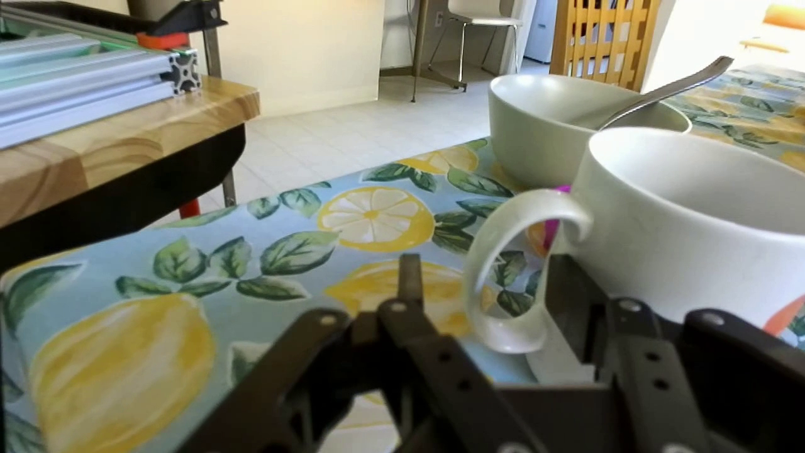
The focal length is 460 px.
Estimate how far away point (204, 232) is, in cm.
26.0
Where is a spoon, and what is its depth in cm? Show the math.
Location: (666, 94)
Opposite edges: (601, 124), (733, 60)
Apparent size = sqrt((733 - 601)^2 + (124 - 60)^2) = 147 px
Real size: about 12.5 cm
Distance from the camera = focal length * real size / apparent size = 460 * 12.5 / 147 = 39.1 cm
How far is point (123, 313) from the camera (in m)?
0.202
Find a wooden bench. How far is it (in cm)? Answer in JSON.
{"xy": [126, 145], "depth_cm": 34.7}
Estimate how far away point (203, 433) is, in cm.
8.2
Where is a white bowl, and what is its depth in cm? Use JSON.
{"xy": [534, 138], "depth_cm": 31.1}
